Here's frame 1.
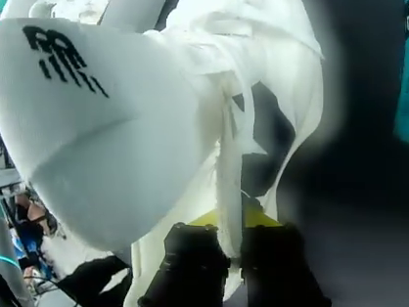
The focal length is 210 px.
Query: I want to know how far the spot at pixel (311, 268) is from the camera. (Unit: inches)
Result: About 9.1in from the camera.
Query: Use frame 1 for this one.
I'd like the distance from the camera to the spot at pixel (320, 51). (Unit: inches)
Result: 7.0in, roughly.
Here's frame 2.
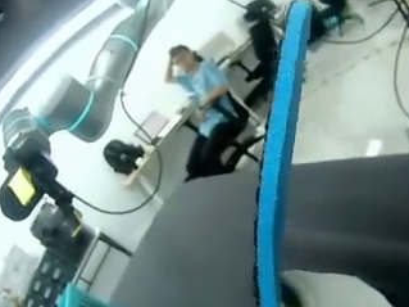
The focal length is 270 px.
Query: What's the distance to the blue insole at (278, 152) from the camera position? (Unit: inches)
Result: It's roughly 2.8in from the lens.
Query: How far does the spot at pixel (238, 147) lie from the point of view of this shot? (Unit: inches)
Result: Roughly 94.5in.
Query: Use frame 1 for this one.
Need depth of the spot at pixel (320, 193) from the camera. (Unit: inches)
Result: Close to 8.3in.
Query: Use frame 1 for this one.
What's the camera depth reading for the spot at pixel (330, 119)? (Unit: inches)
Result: The depth is 7.6in.
